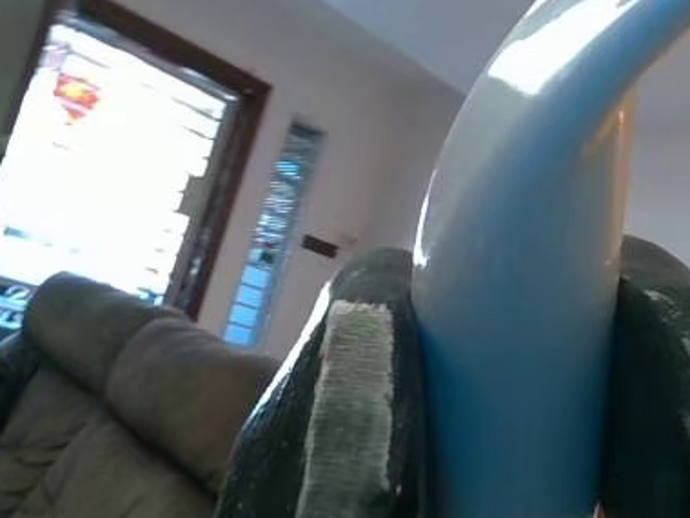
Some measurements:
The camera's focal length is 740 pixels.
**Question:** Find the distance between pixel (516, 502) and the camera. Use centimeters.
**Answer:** About 7.9 centimeters

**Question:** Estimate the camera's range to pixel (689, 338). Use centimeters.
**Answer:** About 6.3 centimeters

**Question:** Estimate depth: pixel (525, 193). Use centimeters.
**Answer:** About 6.5 centimeters

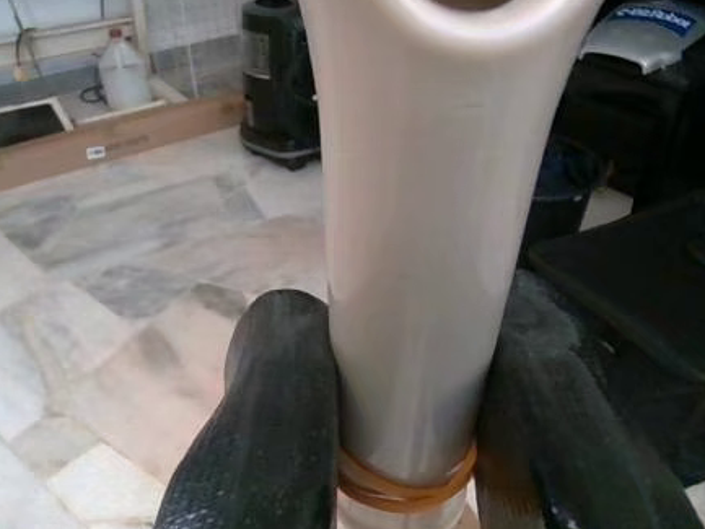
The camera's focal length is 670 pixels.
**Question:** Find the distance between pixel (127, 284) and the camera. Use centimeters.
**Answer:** About 138.0 centimeters

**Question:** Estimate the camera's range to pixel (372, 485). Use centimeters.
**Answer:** About 9.1 centimeters

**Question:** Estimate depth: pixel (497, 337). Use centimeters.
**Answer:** About 8.3 centimeters

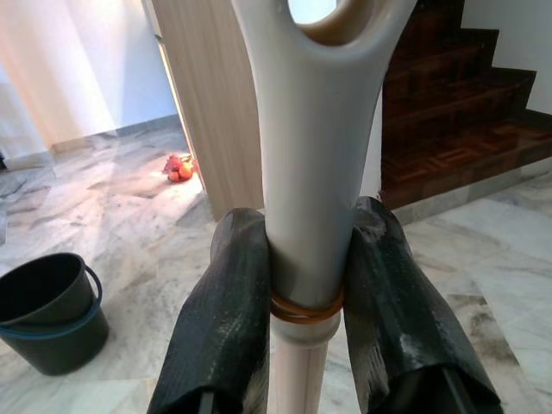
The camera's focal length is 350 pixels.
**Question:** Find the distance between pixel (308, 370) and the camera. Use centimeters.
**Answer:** About 11.8 centimeters

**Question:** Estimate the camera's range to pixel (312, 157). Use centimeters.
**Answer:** About 6.5 centimeters

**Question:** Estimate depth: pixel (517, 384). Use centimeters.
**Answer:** About 83.5 centimeters

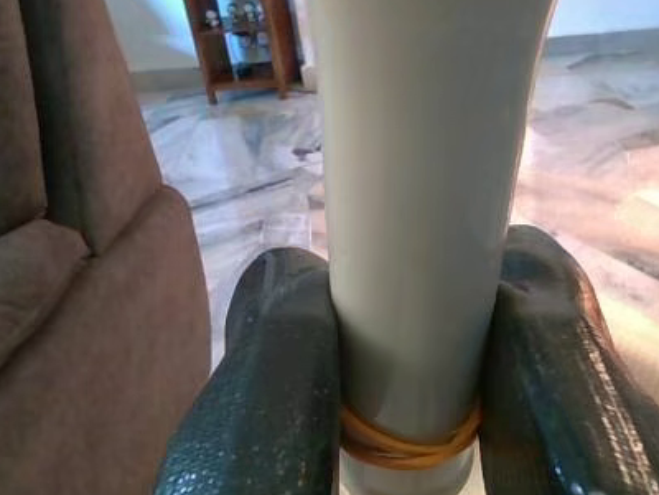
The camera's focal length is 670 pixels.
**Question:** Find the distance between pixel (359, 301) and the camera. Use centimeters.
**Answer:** About 7.9 centimeters

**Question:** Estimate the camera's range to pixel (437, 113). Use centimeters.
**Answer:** About 6.3 centimeters

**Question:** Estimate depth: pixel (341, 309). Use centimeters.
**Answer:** About 8.2 centimeters

